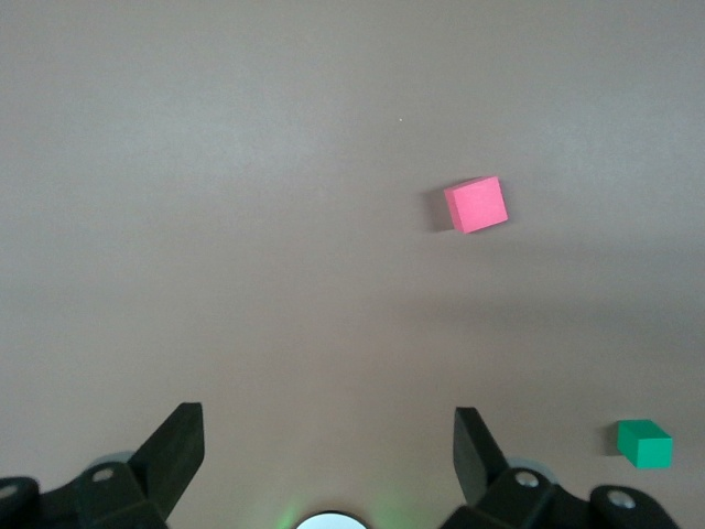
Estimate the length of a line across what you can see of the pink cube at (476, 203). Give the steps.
Actual span ≈ 6.3 cm
Edges: (470, 180), (483, 227)
Span in pixels = sqrt((483 - 470)^2 + (227 - 180)^2) = 49 px
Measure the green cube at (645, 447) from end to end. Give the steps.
Actual span ≈ 7.0 cm
Edges: (645, 420), (645, 467)
Span in pixels = 467 - 420 = 47 px
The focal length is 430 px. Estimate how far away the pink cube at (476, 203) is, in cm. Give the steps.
Depth = focal length * actual span / span in pixels = 430 * 6.3 / 49 = 55.3 cm
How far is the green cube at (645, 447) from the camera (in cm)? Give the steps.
Depth = focal length * actual span / span in pixels = 430 * 7.0 / 47 = 64.0 cm
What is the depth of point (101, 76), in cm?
58.8
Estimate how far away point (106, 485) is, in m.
0.100
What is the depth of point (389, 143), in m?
0.597
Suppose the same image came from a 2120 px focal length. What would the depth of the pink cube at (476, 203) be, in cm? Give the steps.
Depth = focal length * actual span / span in pixels = 2120 * 6.3 / 49 = 272.6 cm
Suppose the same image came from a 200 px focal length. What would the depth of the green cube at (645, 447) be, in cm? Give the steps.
Depth = focal length * actual span / span in pixels = 200 * 7.0 / 47 = 29.8 cm
